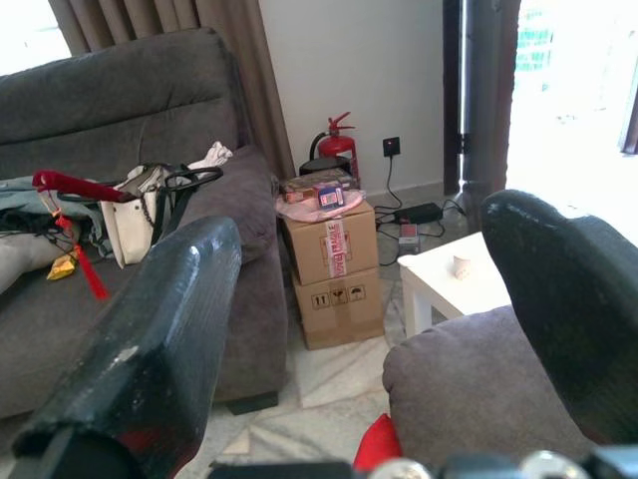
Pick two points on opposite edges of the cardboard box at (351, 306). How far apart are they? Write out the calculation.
Physical size ≈ 23.4 cm
Edge pixels: (301, 312), (381, 303)
Size in pixels = sqrt((381 - 301)^2 + (312 - 303)^2) = 81 px
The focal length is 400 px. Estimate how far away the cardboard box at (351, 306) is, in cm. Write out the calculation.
Distance from the camera = focal length * physical size / size in pixels = 400 * 23.4 / 81 = 115.6 cm
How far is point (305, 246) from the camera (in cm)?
105.9
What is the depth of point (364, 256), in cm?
110.0
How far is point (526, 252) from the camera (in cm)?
8.2
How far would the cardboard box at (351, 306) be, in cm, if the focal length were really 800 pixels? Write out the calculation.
Distance from the camera = focal length * physical size / size in pixels = 800 * 23.4 / 81 = 231.1 cm
